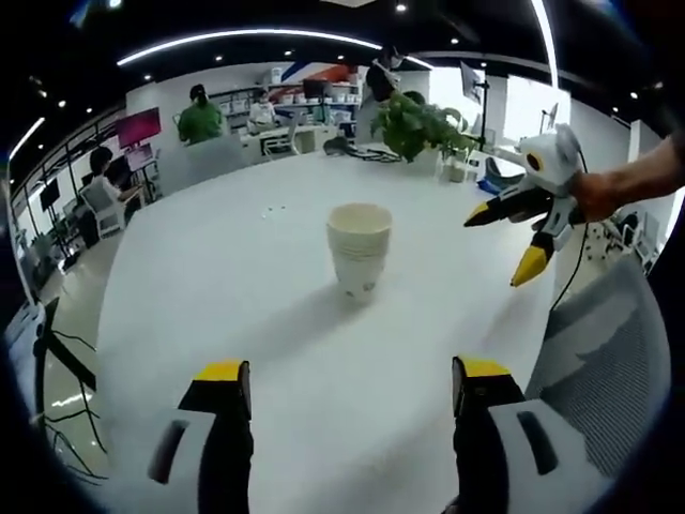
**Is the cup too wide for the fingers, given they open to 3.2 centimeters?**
yes

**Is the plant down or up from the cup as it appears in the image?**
up

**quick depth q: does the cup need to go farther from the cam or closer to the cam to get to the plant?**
farther

